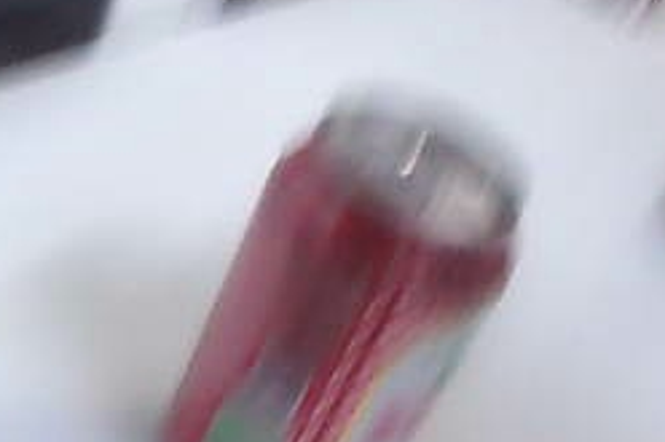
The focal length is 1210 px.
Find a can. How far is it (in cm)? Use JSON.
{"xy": [374, 258], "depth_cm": 27.4}
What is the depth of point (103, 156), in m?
0.469
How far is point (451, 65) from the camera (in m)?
0.662
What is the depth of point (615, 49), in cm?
77.1
